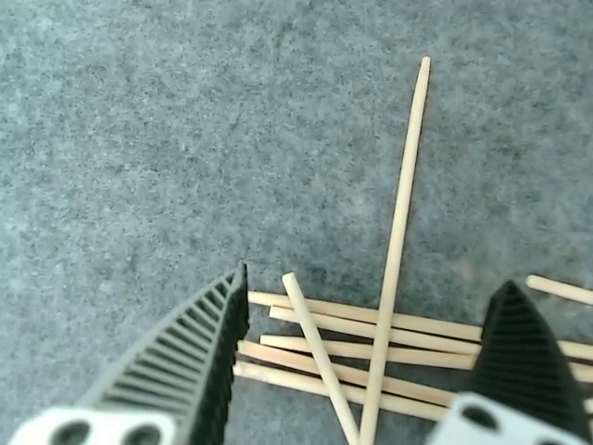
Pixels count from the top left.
Tell me how far into the scene point (364, 47) sits, measured from the camera. Measure in inches. Don't use digits. -> seven inches
what is distance of point (526, 337) to the camera
Measure in inches. Don't use digits. -> four inches
Which is nearer in depth, point (47, 373) or point (70, 424)? -> point (70, 424)
